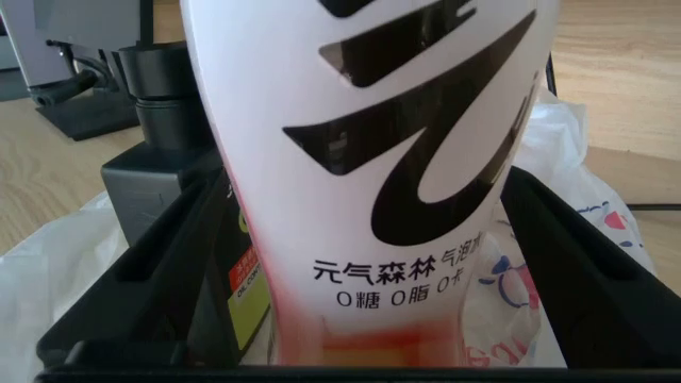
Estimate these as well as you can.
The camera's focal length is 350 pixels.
[request] camera to point <643, 200> distance pls
Options: 269 millimeters | 531 millimeters | 1047 millimeters
[reply] 269 millimeters
[request] Is the distance from the camera to point <31, 70> smaller than the distance from the camera to point <620, 51>?
Options: Yes | No
[reply] No
[request] Find the distance between point <204, 154> and the camera.
Options: 74 millimeters | 124 millimeters | 44 millimeters
[reply] 124 millimeters
[request] What's the depth to point <520, 359>?
Options: 78 millimeters | 46 millimeters | 132 millimeters
[reply] 132 millimeters
[request] How much more depth does point <632, 32> have than point <557, 210>?
Options: 179 millimeters | 25 millimeters | 48 millimeters | 93 millimeters
[reply] 179 millimeters
